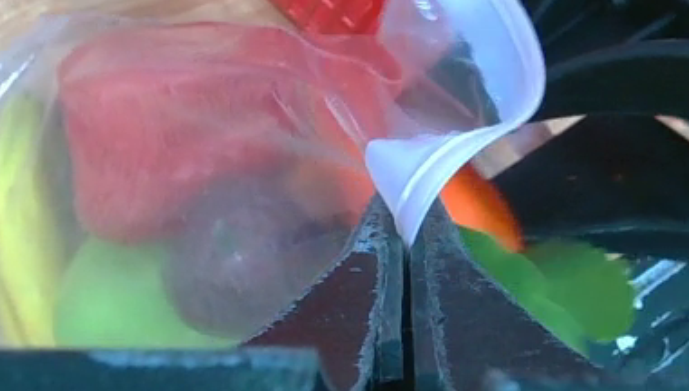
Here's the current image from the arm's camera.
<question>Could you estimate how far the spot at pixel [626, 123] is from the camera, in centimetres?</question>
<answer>23.6 centimetres</answer>
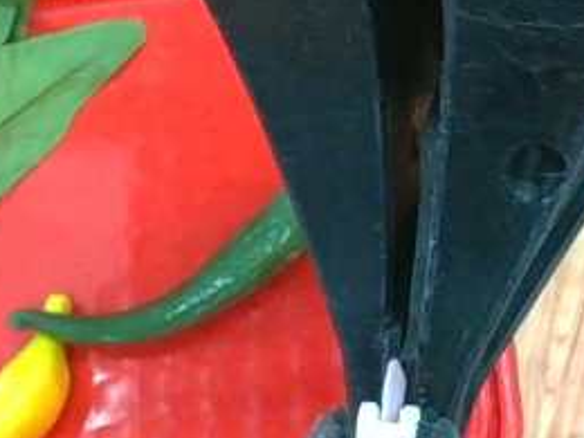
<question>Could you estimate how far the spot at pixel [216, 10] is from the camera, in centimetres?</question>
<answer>11.6 centimetres</answer>
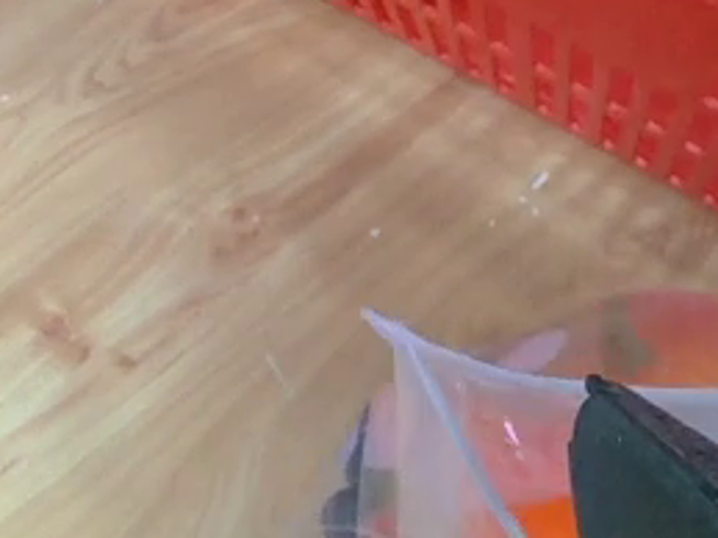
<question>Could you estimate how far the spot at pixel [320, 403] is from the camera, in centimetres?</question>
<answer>47.9 centimetres</answer>
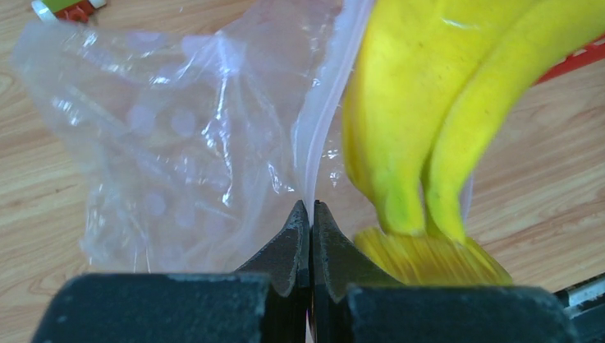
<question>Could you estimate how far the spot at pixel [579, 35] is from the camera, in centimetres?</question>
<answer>11.1 centimetres</answer>
